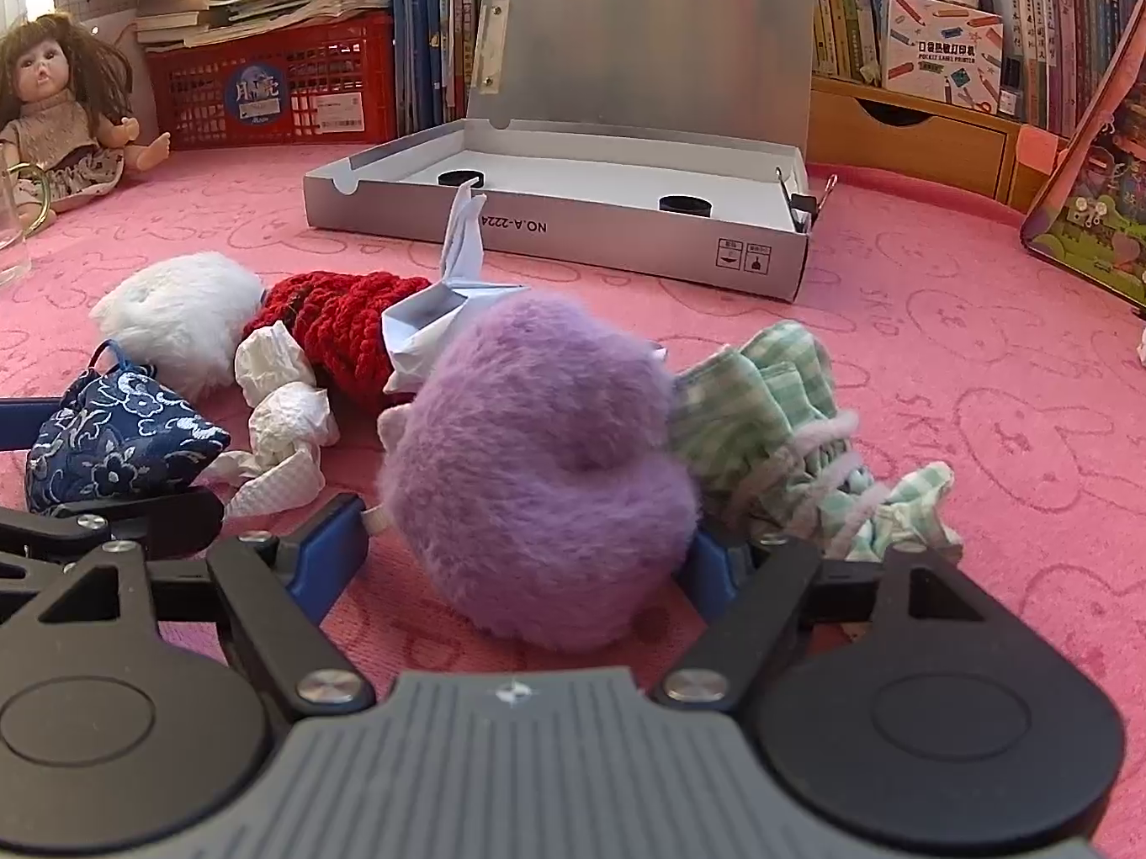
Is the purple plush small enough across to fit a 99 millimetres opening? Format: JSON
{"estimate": true}

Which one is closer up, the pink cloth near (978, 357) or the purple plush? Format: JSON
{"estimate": "purple plush"}

